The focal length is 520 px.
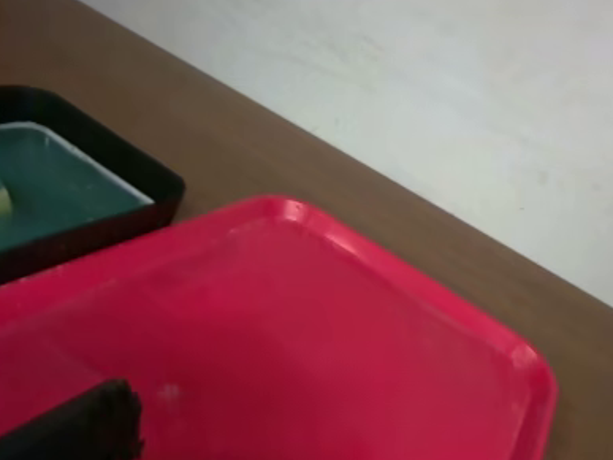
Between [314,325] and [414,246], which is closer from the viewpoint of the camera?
[314,325]

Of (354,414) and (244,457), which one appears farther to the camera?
(354,414)

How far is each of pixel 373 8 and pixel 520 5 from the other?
17.7cm

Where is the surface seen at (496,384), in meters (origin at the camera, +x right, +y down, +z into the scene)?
(0.147, 0.120, 0.383)

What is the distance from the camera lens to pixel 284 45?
2.286 feet

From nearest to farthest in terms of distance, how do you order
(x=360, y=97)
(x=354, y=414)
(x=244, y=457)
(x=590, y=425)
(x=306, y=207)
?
(x=244, y=457) → (x=354, y=414) → (x=590, y=425) → (x=306, y=207) → (x=360, y=97)

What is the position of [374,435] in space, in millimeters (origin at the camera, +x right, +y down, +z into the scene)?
(42, 126, 314)

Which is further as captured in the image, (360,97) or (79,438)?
(360,97)

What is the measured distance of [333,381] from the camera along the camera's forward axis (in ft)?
1.12

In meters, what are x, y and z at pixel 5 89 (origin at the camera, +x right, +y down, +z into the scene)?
(-0.244, -0.116, 0.457)

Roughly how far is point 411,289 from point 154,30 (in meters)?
0.60

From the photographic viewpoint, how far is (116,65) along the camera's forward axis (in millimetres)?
688

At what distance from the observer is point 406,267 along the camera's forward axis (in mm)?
454

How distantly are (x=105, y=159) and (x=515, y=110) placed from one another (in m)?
0.42

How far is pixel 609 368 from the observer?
1.483 feet

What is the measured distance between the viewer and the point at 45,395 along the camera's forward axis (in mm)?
279

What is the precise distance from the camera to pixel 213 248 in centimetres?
42.2

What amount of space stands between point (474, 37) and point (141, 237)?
0.42 m

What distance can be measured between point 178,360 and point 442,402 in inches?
7.05

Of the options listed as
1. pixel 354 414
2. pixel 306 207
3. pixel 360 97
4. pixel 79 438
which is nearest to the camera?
pixel 79 438

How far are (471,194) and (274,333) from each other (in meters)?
0.36

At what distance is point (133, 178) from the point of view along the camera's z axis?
44.1 centimetres

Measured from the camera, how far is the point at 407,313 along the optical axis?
42.7 centimetres
